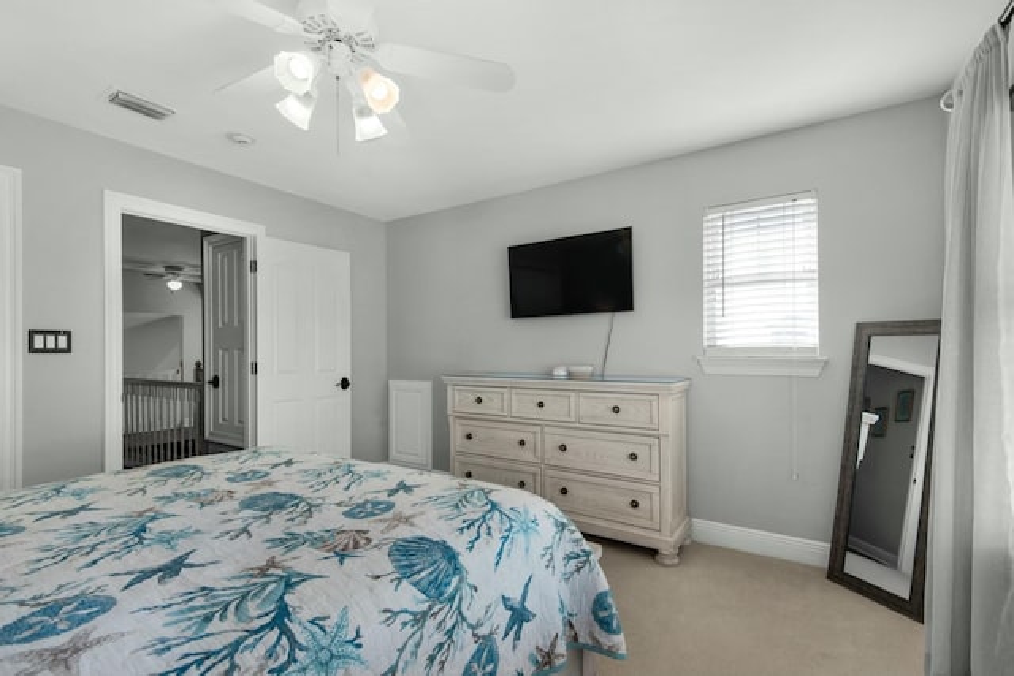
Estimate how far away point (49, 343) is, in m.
2.607
